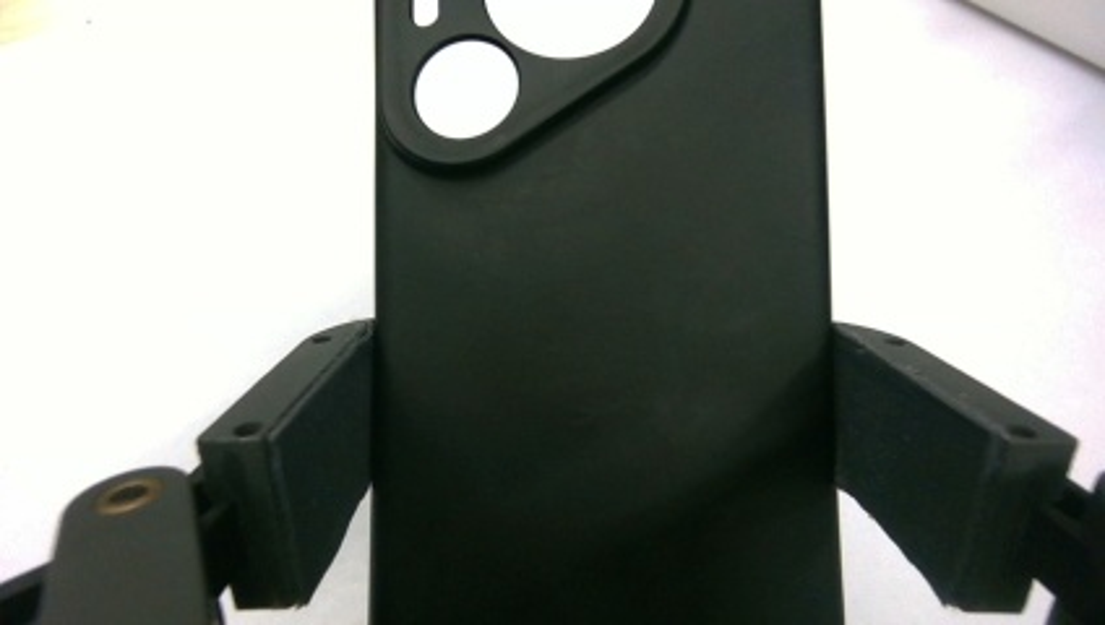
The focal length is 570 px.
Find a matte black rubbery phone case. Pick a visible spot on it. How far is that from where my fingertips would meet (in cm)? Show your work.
Where the fingertips would meet: pixel (600, 350), depth ≈ 11.4 cm
Matte black rubbery phone case: pixel (603, 493), depth ≈ 8.7 cm
Forward = object depth - fingertip depth = 8.7 - 11.4 = -2.7 cm
Right of the fingertips ≈ -0.2 cm
Down from the fingertips ≈ 2.0 cm
Total distance = √(forward² + right² + down²) = √((-2.7)² + (-0.2)² + 2.0²) = 3.4 cm
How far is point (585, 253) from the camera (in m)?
0.087
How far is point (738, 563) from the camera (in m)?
0.085
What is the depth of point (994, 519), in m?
0.061
